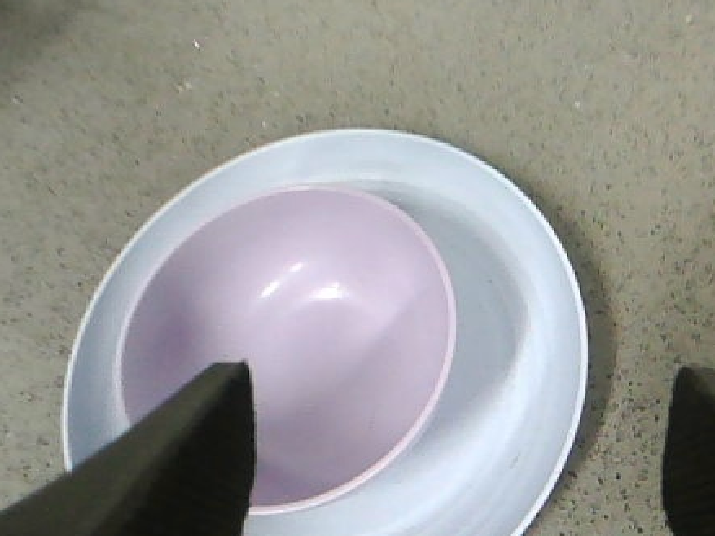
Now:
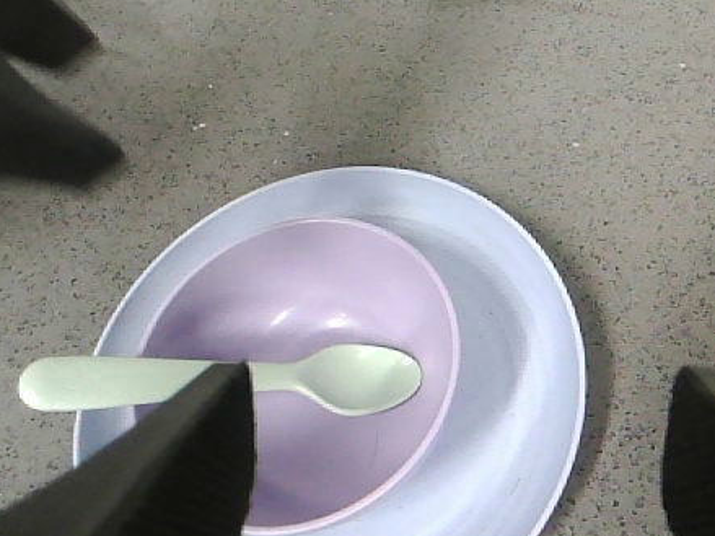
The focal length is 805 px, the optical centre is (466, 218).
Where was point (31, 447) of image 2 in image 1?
[21, 421]
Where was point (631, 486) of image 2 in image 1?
[634, 458]
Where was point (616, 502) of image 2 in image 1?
[618, 475]
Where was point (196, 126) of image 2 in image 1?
[182, 86]
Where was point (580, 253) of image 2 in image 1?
[582, 218]
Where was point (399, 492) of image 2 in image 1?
[397, 467]
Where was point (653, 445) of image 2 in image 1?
[657, 417]
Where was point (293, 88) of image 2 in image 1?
[282, 46]
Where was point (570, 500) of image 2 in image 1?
[572, 474]
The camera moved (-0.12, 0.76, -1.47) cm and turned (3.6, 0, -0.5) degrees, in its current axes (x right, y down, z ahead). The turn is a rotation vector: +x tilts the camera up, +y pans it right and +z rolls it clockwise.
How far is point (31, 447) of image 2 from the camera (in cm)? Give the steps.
In image 1: (21, 421)
Lens distortion: small
With the camera's turn undone = (21, 421) rotated by (-3.6, 0, 0.5) degrees = (11, 472)
Disparity in y = 472 - 447 = 25 px
Pixels from centre = 472 - 218 = 254 px
Depth = (focal length * move down - pixels from centre * move ahead) / disparity = (805 * 0.76 - 254 * (-1.47)) / 25 = (611.8 - (-373.38)) / 25 = 985.18 / 25 = 39.4 cm
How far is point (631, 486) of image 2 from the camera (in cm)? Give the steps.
In image 1: (634, 458)
Lens distortion: small
With the camera's turn undone = (634, 458) rotated by (-3.6, 0, 0.5) degrees = (635, 516)
Disparity in y = 516 - 486 = 30 px
Pixels from centre = 516 - 218 = 298 px
Depth = (focal length * move down - pixels from centre * move ahead) / disparity = (805 * 0.76 - 298 * (-1.47)) / 30 = (611.8 - (-438.06)) / 30 = 1049.86 / 30 = 35.0 cm
